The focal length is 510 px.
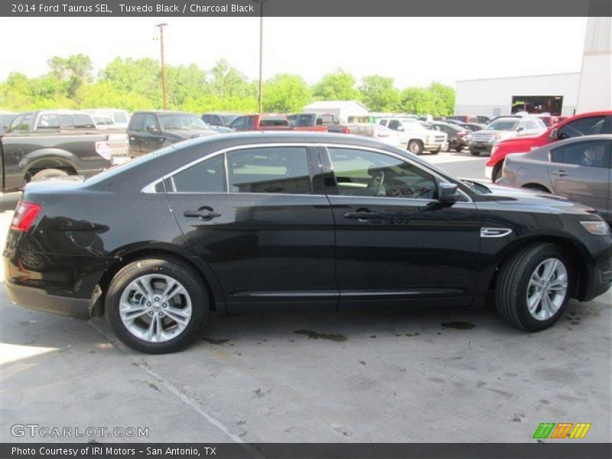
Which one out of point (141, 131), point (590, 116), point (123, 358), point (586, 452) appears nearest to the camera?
point (586, 452)

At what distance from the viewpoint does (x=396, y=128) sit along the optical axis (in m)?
24.2

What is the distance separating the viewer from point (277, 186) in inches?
157

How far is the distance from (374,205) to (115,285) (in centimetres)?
204

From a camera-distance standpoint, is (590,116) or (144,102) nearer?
(590,116)

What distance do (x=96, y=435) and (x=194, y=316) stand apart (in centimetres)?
113

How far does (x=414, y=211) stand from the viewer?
13.3 feet

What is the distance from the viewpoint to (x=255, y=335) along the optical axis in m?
4.30

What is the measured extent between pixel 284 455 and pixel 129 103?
6691cm

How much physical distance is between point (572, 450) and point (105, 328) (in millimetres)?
3543

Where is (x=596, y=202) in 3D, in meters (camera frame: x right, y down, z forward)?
(3.96, -0.37, 6.99)

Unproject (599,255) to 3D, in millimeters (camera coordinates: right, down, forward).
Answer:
(2528, 221, 4422)

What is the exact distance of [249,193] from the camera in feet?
12.9

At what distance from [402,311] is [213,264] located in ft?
6.31

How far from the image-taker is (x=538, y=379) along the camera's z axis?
359 centimetres

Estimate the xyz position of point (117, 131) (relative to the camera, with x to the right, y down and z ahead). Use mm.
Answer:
(-7022, -3632, 19109)

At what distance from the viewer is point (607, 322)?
463 cm

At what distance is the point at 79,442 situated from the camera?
2852 mm

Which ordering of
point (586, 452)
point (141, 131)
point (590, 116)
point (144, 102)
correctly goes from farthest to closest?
point (144, 102) → point (141, 131) → point (590, 116) → point (586, 452)

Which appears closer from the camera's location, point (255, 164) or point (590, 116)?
point (255, 164)

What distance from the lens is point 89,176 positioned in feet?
14.8

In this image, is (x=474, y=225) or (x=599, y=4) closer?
(x=474, y=225)

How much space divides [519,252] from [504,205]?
0.41 metres
